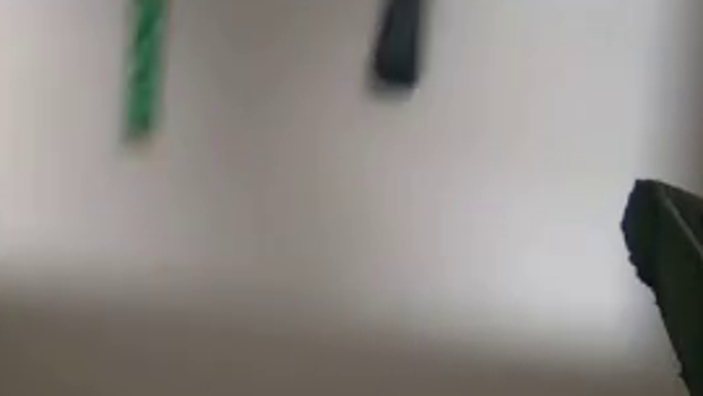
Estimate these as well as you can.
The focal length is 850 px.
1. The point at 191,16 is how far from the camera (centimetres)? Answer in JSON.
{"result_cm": 38.9}
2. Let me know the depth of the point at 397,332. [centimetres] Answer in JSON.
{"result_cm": 38.5}
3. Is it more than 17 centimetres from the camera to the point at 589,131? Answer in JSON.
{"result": true}
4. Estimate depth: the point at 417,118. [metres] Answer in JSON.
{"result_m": 0.391}
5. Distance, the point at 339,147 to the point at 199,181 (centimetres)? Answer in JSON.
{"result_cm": 6.6}
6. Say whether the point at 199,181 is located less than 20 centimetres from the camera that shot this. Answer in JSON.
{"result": false}
